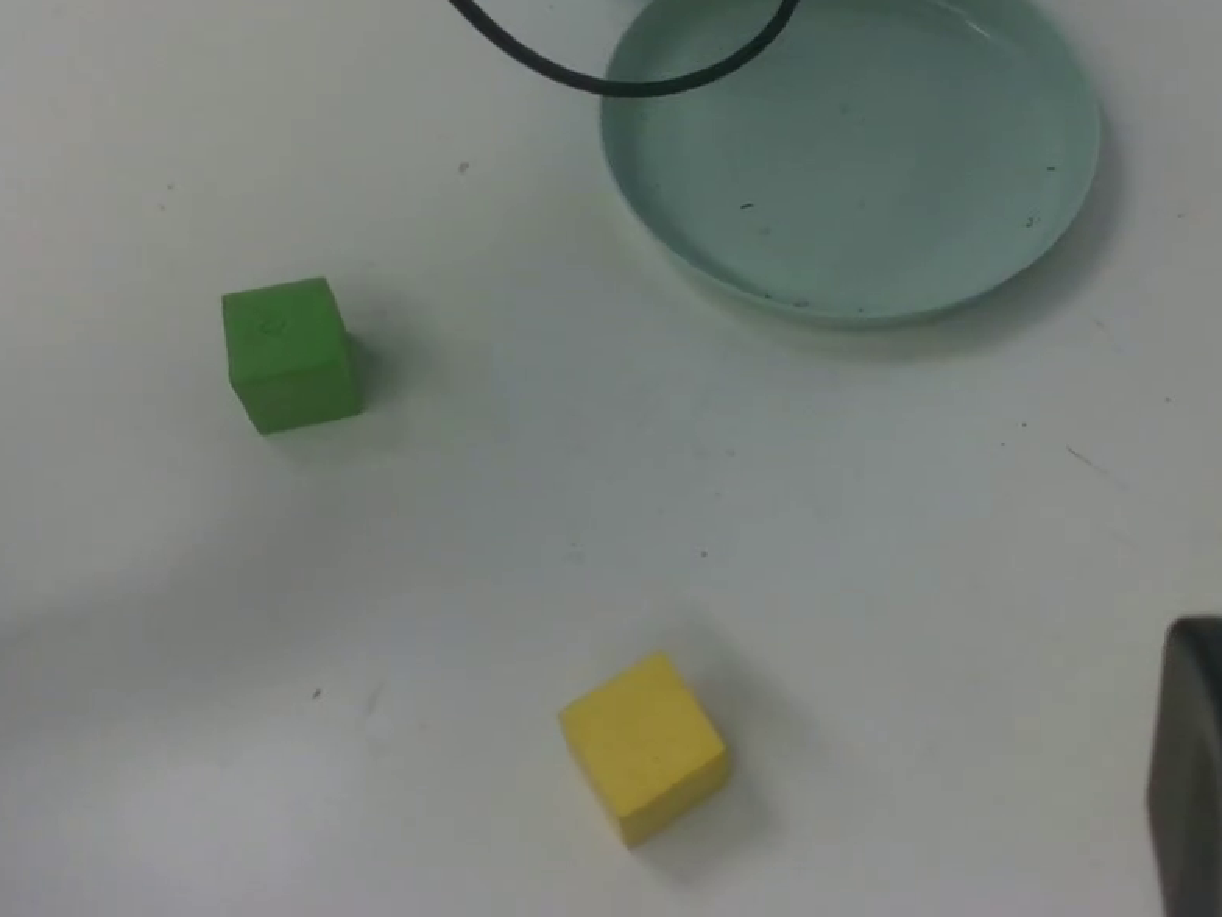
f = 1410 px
To stack the green cube at (292, 373) on top of the yellow cube at (646, 743), which way across the picture must the green cube at (292, 373) be moved, left or right?
[1] left
[2] right
[2] right
Should a rope on the green cube at (292, 373) be pulled leftwards to centre it in the frame?
[1] yes
[2] no
[2] no
